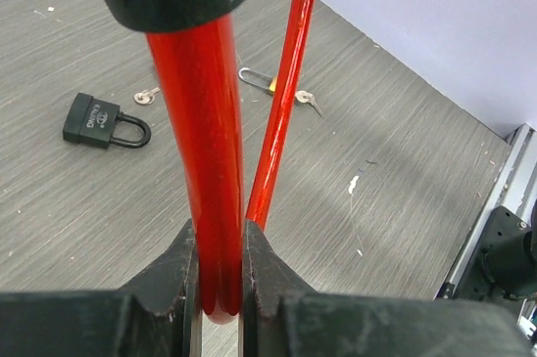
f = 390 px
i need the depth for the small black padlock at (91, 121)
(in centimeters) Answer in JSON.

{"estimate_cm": 40.7}

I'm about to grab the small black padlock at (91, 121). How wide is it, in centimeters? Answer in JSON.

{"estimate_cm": 5.2}

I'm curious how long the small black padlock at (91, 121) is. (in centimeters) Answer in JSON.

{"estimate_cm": 8.8}

